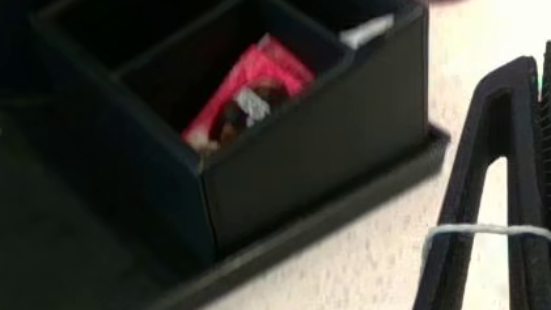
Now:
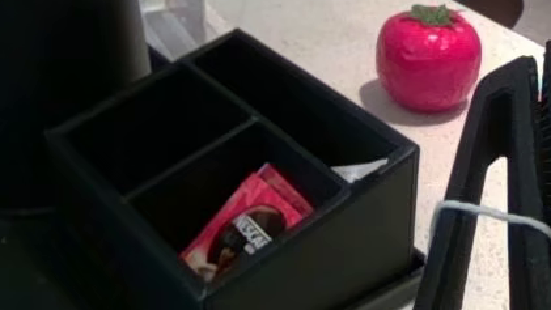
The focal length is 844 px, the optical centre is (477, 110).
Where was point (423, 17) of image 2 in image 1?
out of view
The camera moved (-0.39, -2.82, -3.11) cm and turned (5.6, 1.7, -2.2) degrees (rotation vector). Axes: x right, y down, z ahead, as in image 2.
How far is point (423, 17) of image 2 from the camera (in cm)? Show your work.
Same point in image 1: out of view, so can't triangulate
Depth by eye ≈ 59.8 cm
